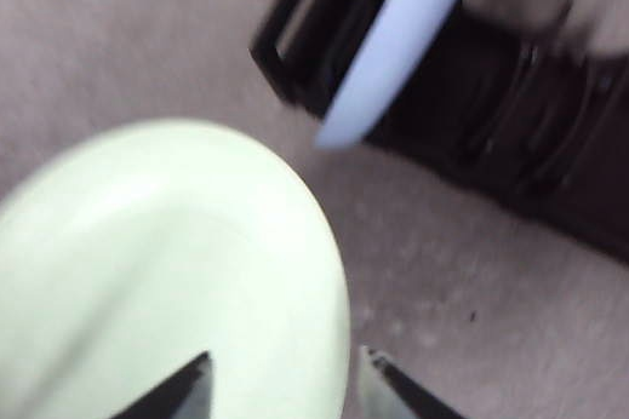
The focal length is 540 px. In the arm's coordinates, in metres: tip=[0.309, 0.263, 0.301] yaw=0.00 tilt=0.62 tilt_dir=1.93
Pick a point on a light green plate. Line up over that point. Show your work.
Light green plate: at (169, 242)
Going straight down, the gripper lands at: (343, 368)
Gap right in the image ≈ -0.082 m
Gap up in the image ≈ 0.055 m
Image right, in the arm's axes = (cos(yaw), sin(yaw)) = (cos(0.00), sin(0.00)) = (1.000, 0.000)
Image up, in the arm's axes = (-sin(yaw), cos(yaw)) = (0.000, 1.000)
Move = gap right × image right + gap up × image up = -0.082 × (1.000, 0.000) + 0.055 × (0.000, 1.000) = (-0.082, 0.055) m
New position = tip + move = (0.309, 0.263) + (-0.082, 0.055) = (0.227, 0.318) m
Length of the move = √((-0.082)² + 0.055²) = 0.099 m
Already lined up (within 0.02 m)? 0.099 ≥ 0.02, so no
